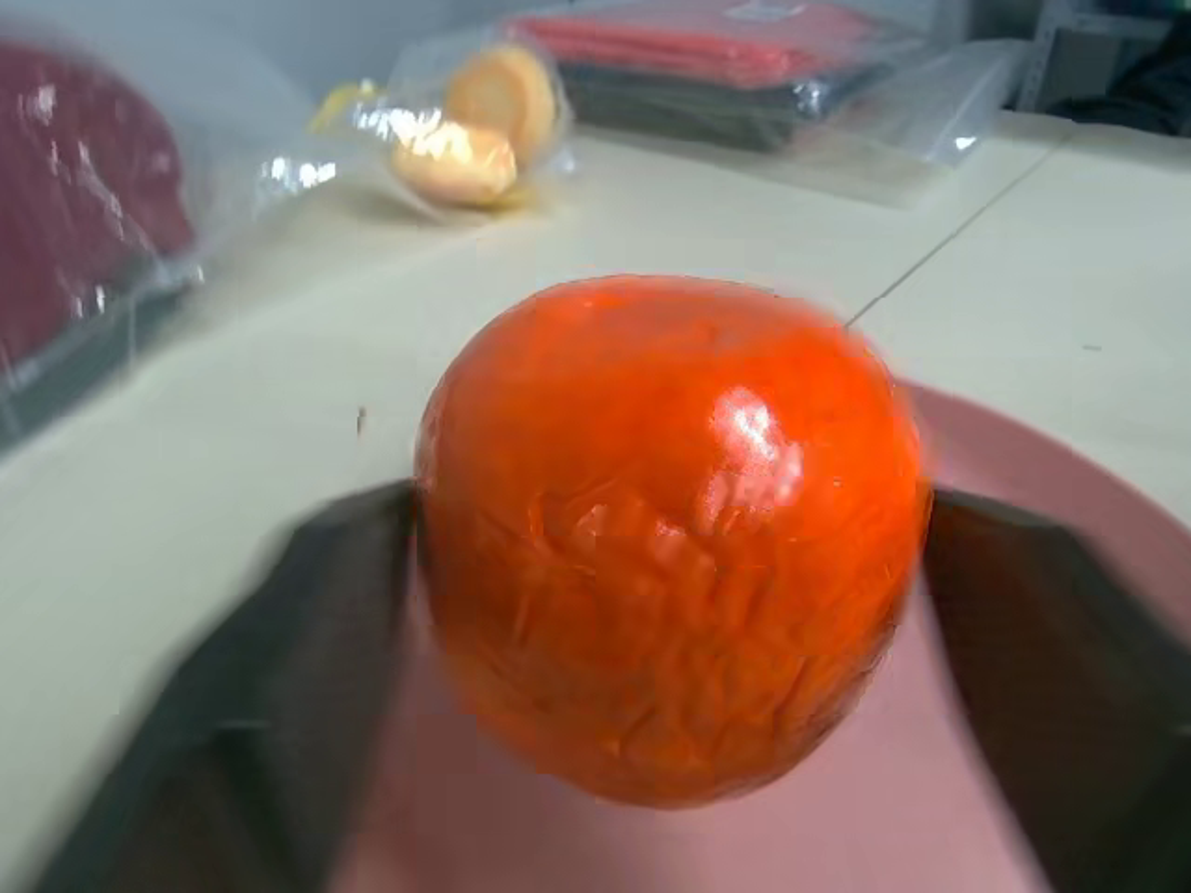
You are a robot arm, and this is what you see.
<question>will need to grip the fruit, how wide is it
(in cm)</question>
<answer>6 cm.</answer>
